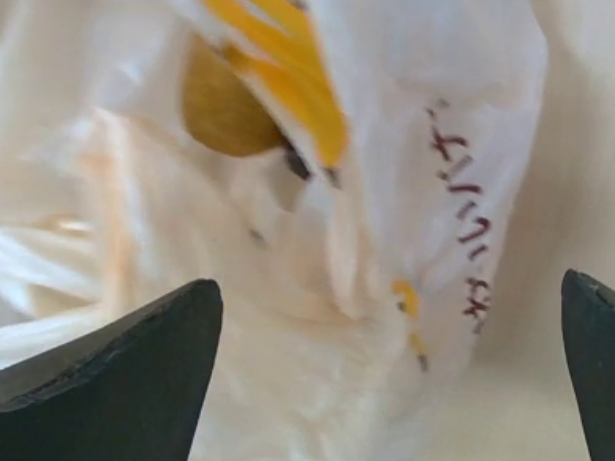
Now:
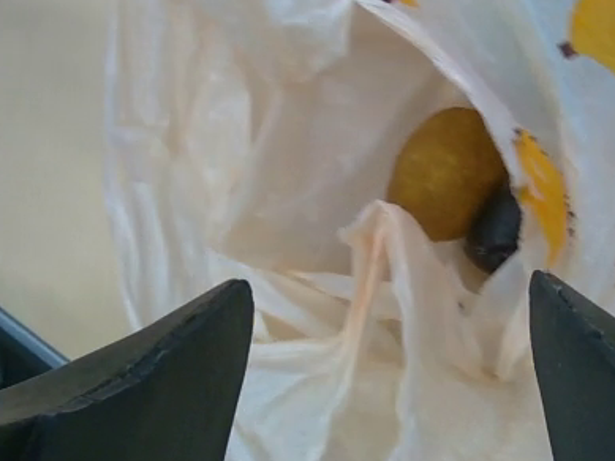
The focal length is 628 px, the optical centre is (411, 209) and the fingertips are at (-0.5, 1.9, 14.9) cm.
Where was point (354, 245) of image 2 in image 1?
[83, 174]
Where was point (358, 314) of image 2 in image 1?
[110, 265]
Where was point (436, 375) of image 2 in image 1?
[252, 326]
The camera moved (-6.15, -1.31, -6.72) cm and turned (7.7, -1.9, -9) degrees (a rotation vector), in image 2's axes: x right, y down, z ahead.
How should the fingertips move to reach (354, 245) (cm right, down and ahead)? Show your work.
In image 1: (83, 174)
Lens distortion: small
Without the rotation = (83, 174) rotated by (-7.7, 1.9, 9) degrees = (113, 210)
Shift in x = 113 - 354 = -241 px
Pixels from centre = 113 - 411 = -298 px
Depth = (focal length * move right - pixels from centre * move ahead) / shift = (628 * (-6.15) - (-298) * (-6.72)) / (-241) = (-3862.2 - 2002.56) / (-241) = -5864.76 / (-241) = 24.3 cm
Right of the camera = (x - centre x) * depth / focal length = (354 - 411) * 24.3 / 628 = -2.2 cm
Down from the camera = (y - centre y) * depth / focal length = (245 - 209) * 24.3 / 628 = 1.4 cm
Offset = (right, down, depth) - fingertips = (-2.2, 1.4, 24.3) - (-0.5, 1.9, 14.9) = (-1.7, -0.5, 9.4) cm
Between the fingers? no
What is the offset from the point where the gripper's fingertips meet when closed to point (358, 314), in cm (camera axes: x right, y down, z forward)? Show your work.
In image 1: (110, 265)
Lens distortion: small
Without the rotation = (110, 265) rotated by (-7.7, 1.9, 9) degrees = (119, 303)
Shift in x = 119 - 358 = -239 px
Pixels from centre = 119 - 411 = -292 px
Depth = (focal length * move right - pixels from centre * move ahead) / shift = (628 * (-6.15) - (-292) * (-6.72)) / (-239) = (-3862.2 - 1962.24) / (-239) = -5824.44 / (-239) = 24.4 cm
Right of the camera = (x - centre x) * depth / focal length = (358 - 411) * 24.4 / 628 = -2.1 cm
Down from the camera = (y - centre y) * depth / focal length = (314 - 209) * 24.4 / 628 = 4.1 cm
Offset = (right, down, depth) - fingertips = (-2.1, 4.1, 24.4) - (-0.5, 1.9, 14.9) = (-1.6, 2.2, 9.5) cm
Between the fingers? no
